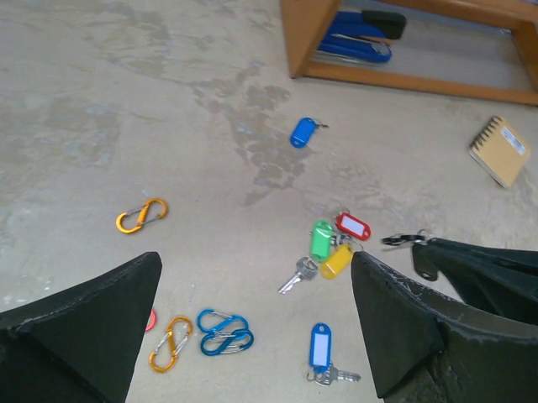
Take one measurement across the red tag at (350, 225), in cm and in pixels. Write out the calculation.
Real span ≈ 4.9 cm
Endpoints: (336, 218), (370, 235)
Span in pixels = sqrt((370 - 336)^2 + (235 - 218)^2) = 38 px
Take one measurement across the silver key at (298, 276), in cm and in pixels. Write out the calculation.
Real span ≈ 5.0 cm
Endpoints: (281, 293), (313, 262)
Span in pixels = sqrt((313 - 281)^2 + (293 - 262)^2) = 45 px
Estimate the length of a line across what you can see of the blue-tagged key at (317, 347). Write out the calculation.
Real span ≈ 2.2 cm
Endpoints: (310, 347), (330, 348)
Span in pixels = sqrt((330 - 310)^2 + (348 - 347)^2) = 20 px
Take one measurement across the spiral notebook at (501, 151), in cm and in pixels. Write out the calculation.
Real span ≈ 8.4 cm
Endpoints: (481, 131), (519, 169)
Span in pixels = sqrt((519 - 481)^2 + (169 - 131)^2) = 54 px
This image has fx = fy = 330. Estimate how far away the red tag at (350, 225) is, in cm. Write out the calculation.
Depth = focal length * real span / span in pixels = 330 * 4.9 / 38 = 42.6 cm
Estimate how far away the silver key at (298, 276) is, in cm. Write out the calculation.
Depth = focal length * real span / span in pixels = 330 * 5.0 / 45 = 36.7 cm
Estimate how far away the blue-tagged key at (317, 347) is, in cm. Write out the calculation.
Depth = focal length * real span / span in pixels = 330 * 2.2 / 20 = 36.3 cm
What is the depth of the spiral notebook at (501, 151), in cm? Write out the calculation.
Depth = focal length * real span / span in pixels = 330 * 8.4 / 54 = 51.3 cm
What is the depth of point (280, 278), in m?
0.36
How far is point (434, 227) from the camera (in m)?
0.44
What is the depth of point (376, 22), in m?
0.44
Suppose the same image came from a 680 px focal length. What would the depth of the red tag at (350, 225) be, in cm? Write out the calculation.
Depth = focal length * real span / span in pixels = 680 * 4.9 / 38 = 87.7 cm
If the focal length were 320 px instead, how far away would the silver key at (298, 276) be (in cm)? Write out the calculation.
Depth = focal length * real span / span in pixels = 320 * 5.0 / 45 = 35.6 cm
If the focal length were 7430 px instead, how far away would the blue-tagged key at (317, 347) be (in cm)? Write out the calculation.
Depth = focal length * real span / span in pixels = 7430 * 2.2 / 20 = 817.3 cm
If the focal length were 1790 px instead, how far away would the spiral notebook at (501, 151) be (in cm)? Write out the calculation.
Depth = focal length * real span / span in pixels = 1790 * 8.4 / 54 = 278.4 cm
